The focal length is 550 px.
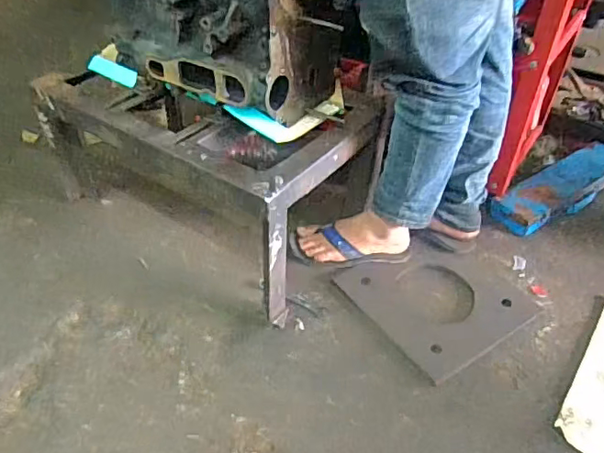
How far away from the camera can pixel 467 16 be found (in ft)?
2.720

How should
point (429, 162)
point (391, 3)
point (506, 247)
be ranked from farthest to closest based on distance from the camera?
1. point (506, 247)
2. point (429, 162)
3. point (391, 3)

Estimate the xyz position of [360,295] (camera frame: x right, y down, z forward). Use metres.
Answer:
(0.119, 0.141, 1.129)

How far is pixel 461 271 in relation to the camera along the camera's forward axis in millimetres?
1195

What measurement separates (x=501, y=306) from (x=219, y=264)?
593 millimetres

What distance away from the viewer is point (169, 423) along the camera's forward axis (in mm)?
910

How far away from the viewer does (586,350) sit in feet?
3.455

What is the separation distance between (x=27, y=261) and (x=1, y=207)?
206 millimetres

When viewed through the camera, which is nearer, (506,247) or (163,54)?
(163,54)

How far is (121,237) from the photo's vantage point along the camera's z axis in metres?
1.275

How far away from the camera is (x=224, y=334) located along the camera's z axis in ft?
3.446

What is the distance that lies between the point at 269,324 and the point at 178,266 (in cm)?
27.3

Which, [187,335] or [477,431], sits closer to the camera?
[477,431]

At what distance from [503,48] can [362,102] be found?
274 millimetres

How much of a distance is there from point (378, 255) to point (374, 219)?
0.264ft

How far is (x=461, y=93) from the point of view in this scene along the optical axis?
0.892 m

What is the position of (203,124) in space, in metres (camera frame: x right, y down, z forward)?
(-0.180, -0.186, 1.010)

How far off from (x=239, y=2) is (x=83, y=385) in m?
0.695

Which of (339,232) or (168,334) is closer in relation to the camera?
(168,334)

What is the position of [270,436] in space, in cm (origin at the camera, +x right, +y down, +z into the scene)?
(-5.1, 34.2, 90.1)

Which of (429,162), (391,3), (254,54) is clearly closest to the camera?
(391,3)

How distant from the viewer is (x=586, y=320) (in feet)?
3.680

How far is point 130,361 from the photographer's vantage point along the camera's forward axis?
101.1 centimetres
